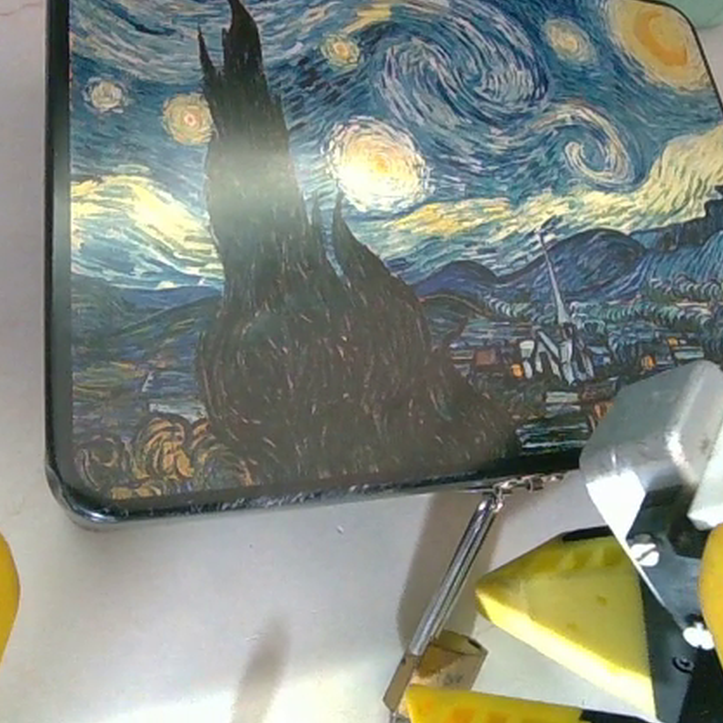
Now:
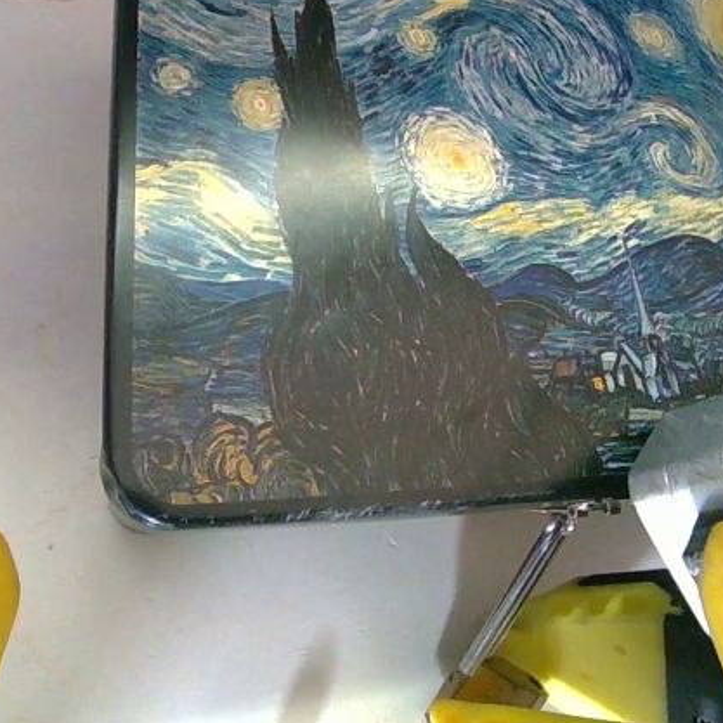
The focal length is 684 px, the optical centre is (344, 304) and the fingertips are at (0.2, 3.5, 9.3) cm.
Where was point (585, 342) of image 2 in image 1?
[504, 332]
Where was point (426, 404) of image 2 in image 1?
[353, 396]
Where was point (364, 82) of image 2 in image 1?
[290, 94]
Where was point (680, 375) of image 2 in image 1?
[594, 359]
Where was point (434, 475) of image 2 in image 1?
[361, 462]
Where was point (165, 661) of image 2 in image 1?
[122, 652]
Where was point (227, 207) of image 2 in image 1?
[160, 218]
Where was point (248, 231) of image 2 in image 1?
[180, 240]
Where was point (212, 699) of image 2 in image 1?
[170, 687]
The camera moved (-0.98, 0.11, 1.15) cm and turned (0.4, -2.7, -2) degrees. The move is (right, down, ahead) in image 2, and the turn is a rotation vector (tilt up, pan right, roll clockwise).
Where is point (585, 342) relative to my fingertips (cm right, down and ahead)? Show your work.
Match in image 1: (504, 332)
Lens distortion: small
Without the rotation = (504, 332) rotated by (-0.4, 2.7, 2) degrees = (537, 343)
Shift in x = 537 − 585 = -48 px
Pixels from centre = 537 − 344 = 193 px
Depth = (focal length × move right − pixels from centre × move ahead) ÷ shift = (684 × (-0.98) − 193 × 1.15) ÷ (-48) = (-670.32 − 221.95) ÷ (-48) = -892.27 ÷ (-48) = 18.6 cm
Right of the camera = (x − centre x) × depth ÷ focal length = (585 − 344) × 18.6 ÷ 684 = 6.6 cm
Down from the camera = (y − centre y) × depth ÷ focal length = (342 − 304) × 18.6 ÷ 684 = 1.0 cm
Offset = (right, down, depth) − fingertips = (6.6, 1.0, 18.6) − (0.2, 3.5, 9.3) = (6.4, -2.5, 9.3) cm
Between the fingers? no
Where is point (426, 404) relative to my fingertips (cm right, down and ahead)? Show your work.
Match in image 1: (353, 396)
Lens distortion: small
Without the rotation = (353, 396) rotated by (-0.4, 2.7, 2) degrees = (382, 402)
Shift in x = 382 − 426 = -44 px
Pixels from centre = 382 − 344 = 38 px
Depth = (focal length × move right − pixels from centre × move ahead) ÷ shift = (684 × (-0.98) − 38 × 1.15) ÷ (-44) = (-670.32 − 43.7) ÷ (-44) = -714.02 ÷ (-44) = 16.2 cm
Right of the camera = (x − centre x) × depth ÷ focal length = (426 − 344) × 16.2 ÷ 684 = 1.9 cm
Down from the camera = (y − centre y) × depth ÷ focal length = (404 − 304) × 16.2 ÷ 684 = 2.4 cm
Offset = (right, down, depth) − fingertips = (1.9, 2.4, 16.2) − (0.2, 3.5, 9.3) = (1.7, -1.1, 6.9) cm
Between the fingers? no
